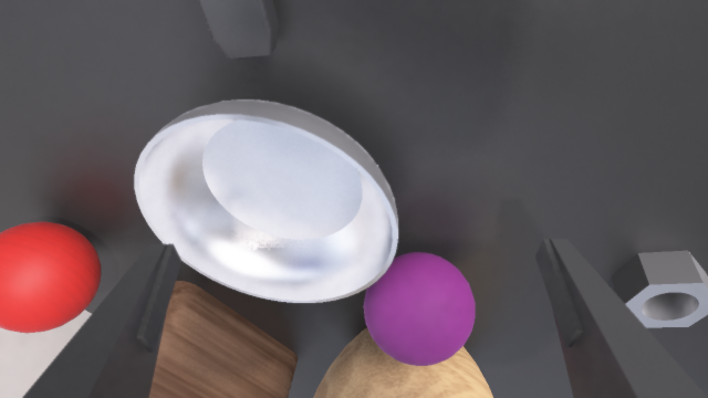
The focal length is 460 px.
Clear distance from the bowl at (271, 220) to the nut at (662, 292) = 8.4 centimeters
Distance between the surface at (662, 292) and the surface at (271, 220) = 13.4 centimeters
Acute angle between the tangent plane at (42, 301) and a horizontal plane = 50 deg
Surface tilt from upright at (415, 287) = 14 deg
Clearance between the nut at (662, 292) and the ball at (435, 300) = 4.9 centimeters
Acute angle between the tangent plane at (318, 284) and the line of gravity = 14 deg
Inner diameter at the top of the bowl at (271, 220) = 7.8 centimeters
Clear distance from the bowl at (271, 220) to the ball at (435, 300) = 0.4 centimeters
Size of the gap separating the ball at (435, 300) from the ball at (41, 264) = 11.3 centimeters
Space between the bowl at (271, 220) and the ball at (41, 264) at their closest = 5.3 centimeters
